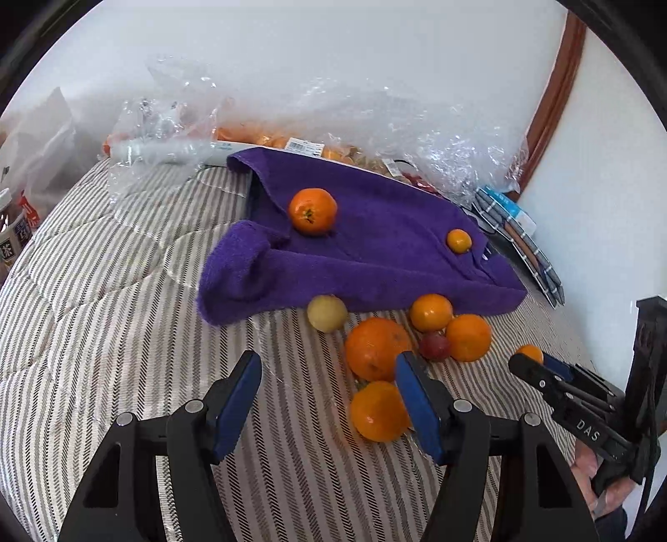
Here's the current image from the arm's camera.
* **closer to viewer the spot at pixel 230,266 vs the mandarin at 313,212:** The spot at pixel 230,266
* **closer to viewer the small red fruit at 434,346 vs the purple towel at 375,250:** The small red fruit
* **closer to viewer the spot at pixel 432,411 vs the spot at pixel 241,223:** The spot at pixel 432,411
